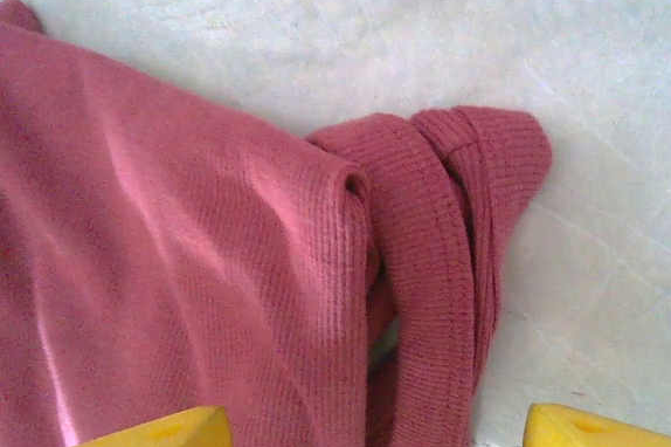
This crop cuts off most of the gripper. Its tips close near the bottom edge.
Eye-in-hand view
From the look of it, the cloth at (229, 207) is 11.8 cm from the camera.
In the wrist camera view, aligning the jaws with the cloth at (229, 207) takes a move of 3.7 cm left and 3.2 cm up.
